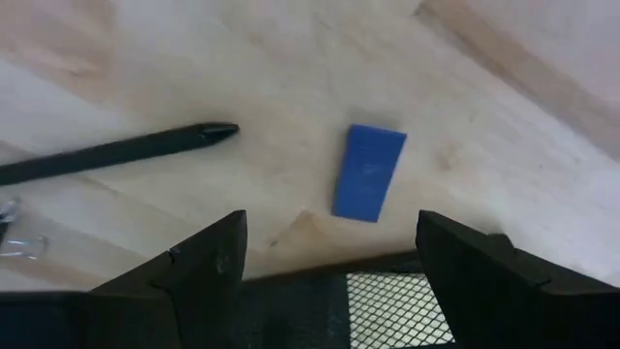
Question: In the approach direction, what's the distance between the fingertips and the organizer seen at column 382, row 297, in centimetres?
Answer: Around 2.3 cm to go.

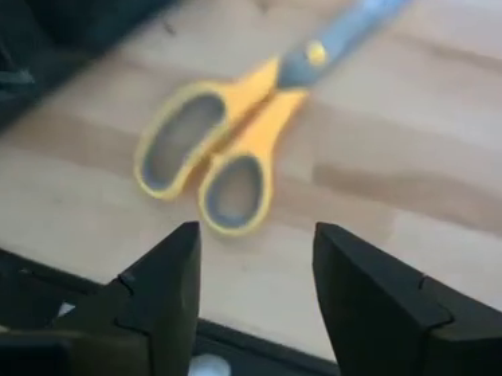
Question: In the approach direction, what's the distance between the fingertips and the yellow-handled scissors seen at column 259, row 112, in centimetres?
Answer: Around 13.2 cm to go.

